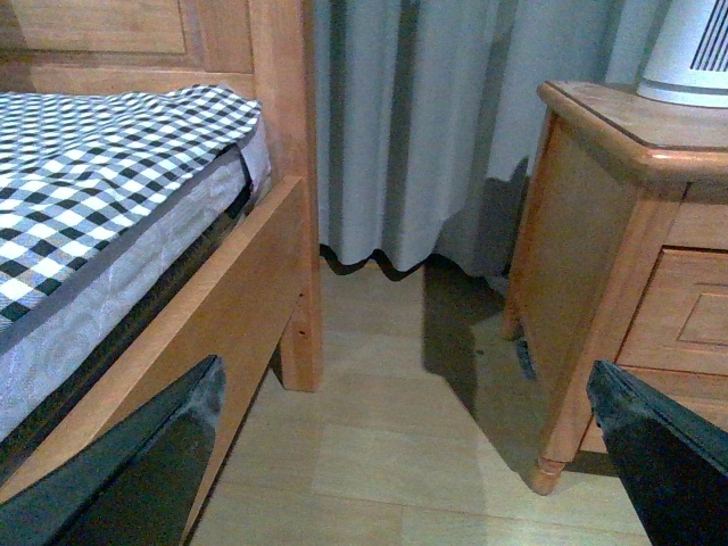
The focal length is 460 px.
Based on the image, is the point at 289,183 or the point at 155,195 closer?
the point at 155,195

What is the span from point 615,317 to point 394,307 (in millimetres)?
568

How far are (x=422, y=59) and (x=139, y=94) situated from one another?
51.8 cm

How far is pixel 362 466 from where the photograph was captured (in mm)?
647

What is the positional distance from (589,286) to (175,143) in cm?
41.9

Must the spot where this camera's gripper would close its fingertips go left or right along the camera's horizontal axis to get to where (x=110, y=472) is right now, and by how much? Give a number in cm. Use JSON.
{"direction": "left", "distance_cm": 4.6}

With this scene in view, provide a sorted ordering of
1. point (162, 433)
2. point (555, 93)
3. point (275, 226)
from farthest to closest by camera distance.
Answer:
point (555, 93), point (275, 226), point (162, 433)

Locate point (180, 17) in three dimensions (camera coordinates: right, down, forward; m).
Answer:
(-0.202, -0.289, 0.496)

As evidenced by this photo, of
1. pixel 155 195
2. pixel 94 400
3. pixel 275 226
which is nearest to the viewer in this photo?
pixel 94 400

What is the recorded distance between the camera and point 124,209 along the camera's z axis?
271 millimetres

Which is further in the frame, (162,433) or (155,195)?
(155,195)

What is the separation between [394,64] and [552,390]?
2.102ft

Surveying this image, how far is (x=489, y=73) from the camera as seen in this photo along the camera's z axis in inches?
33.59

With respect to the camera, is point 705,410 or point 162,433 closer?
point 162,433

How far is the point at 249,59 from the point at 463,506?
0.613m

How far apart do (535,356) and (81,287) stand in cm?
58.2

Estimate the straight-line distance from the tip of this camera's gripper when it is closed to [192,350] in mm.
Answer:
239

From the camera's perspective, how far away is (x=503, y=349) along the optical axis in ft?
2.856

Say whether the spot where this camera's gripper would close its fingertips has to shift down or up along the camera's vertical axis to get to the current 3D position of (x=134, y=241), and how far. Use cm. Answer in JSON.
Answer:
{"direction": "up", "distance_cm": 4.4}

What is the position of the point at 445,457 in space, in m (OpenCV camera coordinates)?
(0.119, 0.261, 0.661)

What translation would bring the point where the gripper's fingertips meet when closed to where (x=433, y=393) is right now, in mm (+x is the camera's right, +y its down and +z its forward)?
(110, 171, 667)

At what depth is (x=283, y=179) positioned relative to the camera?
1.794 feet

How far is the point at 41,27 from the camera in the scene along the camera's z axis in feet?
1.713

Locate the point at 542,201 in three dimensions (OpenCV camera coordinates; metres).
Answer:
(0.277, -0.121, 0.703)

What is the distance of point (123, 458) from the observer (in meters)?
0.069

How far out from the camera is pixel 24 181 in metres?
0.262

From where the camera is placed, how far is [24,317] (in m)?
0.201
